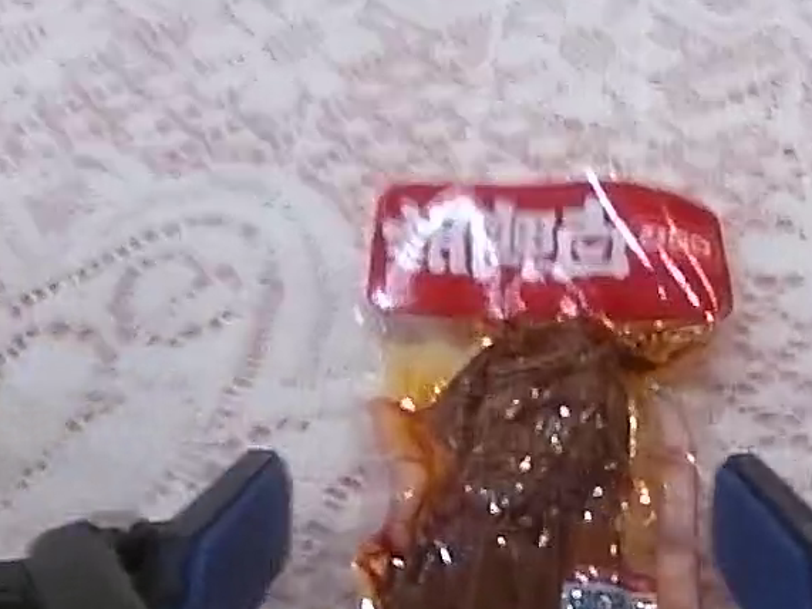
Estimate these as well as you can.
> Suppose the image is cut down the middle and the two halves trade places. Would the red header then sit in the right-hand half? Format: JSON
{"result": "no"}
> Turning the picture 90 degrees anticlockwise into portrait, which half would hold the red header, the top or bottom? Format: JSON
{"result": "top"}
